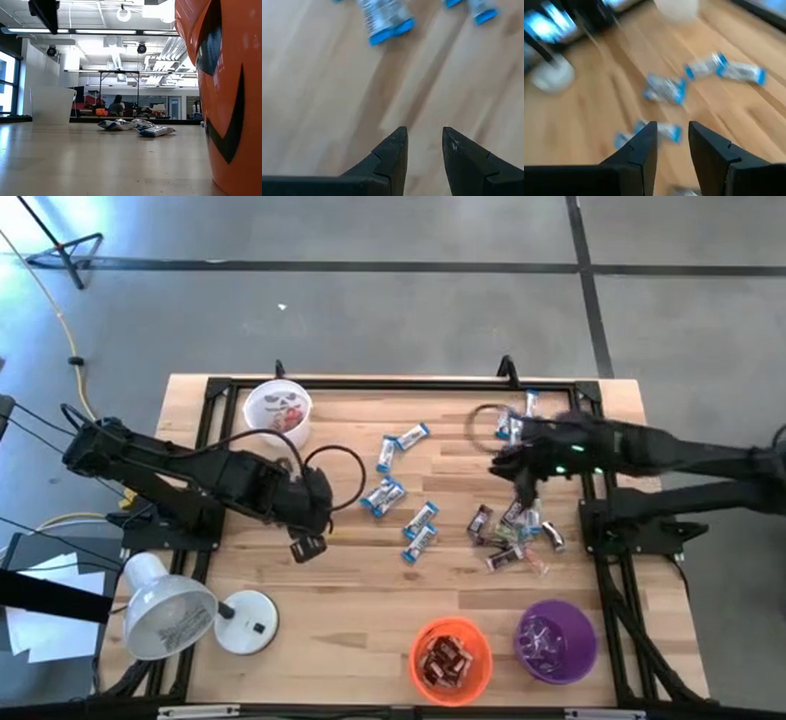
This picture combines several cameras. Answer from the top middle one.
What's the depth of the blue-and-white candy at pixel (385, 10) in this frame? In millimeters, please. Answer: 290mm
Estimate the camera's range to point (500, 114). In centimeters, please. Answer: 28.8cm
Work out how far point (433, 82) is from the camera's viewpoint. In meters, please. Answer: 0.298m
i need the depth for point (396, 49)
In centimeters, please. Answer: 30.3cm
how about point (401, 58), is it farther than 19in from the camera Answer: No
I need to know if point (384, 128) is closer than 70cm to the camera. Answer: Yes
